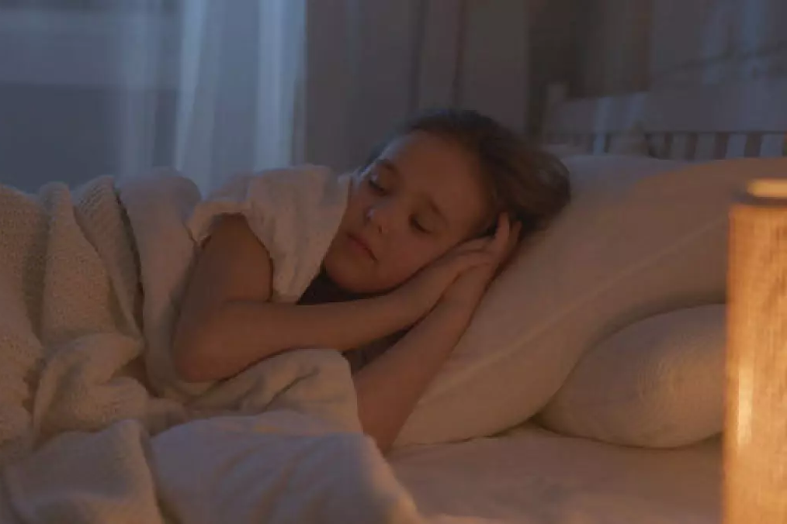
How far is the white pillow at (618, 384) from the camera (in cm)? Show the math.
Edge pixels: (534, 416), (724, 416)
Actual span ~ 18.7 cm
Span in the image = 724 - 534 = 190 px
Focal length ~ 1000 px
Depth = focal length * actual span / span in the image = 1000 * 18.7 / 190 = 98.4 cm
